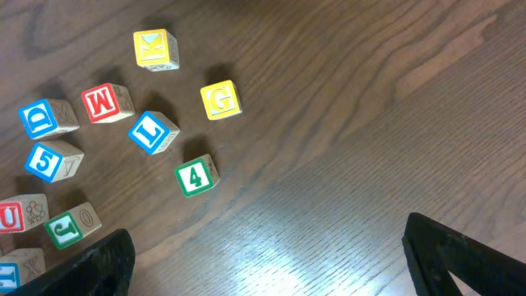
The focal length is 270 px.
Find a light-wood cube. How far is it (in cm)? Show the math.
Pixel: (196, 173)
Endpoints: (190, 160), (204, 191)
Size in the image = sqrt((204 - 190)^2 + (191 - 160)^2) = 34 px
Actual size ≈ 3.2 cm
Distance from the camera = focal length * actual size / size in the image = 270 * 3.2 / 34 = 25.4 cm
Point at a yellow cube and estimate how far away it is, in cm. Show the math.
Pixel: (218, 94)
Endpoints: (216, 84), (225, 116)
Size in the image = sqrt((225 - 216)^2 + (116 - 84)^2) = 33 px
Actual size ≈ 3.1 cm
Distance from the camera = focal length * actual size / size in the image = 270 * 3.1 / 33 = 25.4 cm
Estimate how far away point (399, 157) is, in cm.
27.6
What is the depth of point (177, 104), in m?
0.28
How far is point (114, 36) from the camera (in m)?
0.27
